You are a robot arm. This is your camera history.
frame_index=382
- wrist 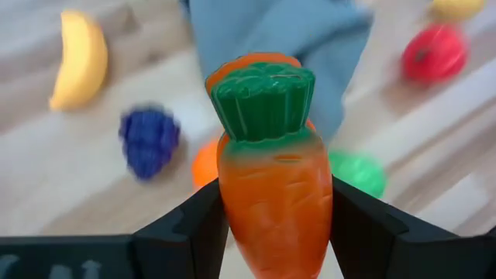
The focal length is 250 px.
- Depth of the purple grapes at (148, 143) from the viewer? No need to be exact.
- Roughly 0.20 m.
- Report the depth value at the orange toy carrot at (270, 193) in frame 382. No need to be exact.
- 0.07 m or so.
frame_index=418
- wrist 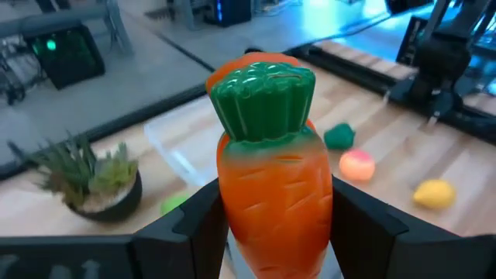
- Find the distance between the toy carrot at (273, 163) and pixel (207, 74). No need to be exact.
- Roughly 2.53 m.
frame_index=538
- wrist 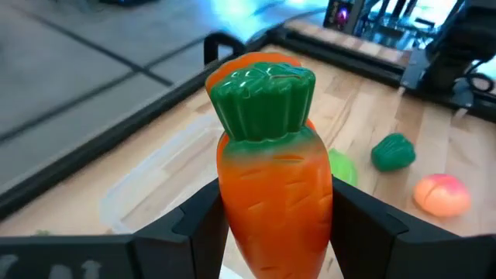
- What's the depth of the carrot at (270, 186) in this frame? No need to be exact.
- Its depth is about 0.07 m.
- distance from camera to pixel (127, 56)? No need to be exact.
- The depth is 2.14 m.
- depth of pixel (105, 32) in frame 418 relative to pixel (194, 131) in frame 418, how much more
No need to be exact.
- 2.21 m behind.
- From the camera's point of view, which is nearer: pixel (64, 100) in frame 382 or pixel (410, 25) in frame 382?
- Pixel (64, 100) in frame 382 is nearer.
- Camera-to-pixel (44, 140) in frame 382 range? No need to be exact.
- Close to 0.23 m.
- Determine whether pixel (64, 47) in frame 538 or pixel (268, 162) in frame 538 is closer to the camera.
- Pixel (268, 162) in frame 538 is the nearer one.
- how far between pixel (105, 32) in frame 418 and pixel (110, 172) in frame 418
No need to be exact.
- I'd say 3.05 m.
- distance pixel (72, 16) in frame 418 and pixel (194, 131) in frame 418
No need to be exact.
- 2.53 m
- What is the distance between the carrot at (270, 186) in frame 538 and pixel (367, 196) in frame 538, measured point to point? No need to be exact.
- About 0.03 m, straight-line.
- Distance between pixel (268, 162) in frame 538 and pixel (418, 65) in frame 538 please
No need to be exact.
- Around 0.60 m, point to point.
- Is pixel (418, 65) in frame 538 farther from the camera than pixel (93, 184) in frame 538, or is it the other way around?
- I think pixel (418, 65) in frame 538.
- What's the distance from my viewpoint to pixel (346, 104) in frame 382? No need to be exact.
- About 0.28 m.
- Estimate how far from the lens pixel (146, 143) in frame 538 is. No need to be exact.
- That's 0.36 m.
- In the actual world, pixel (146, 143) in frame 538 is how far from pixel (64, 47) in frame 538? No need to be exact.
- About 2.46 m, straight-line.
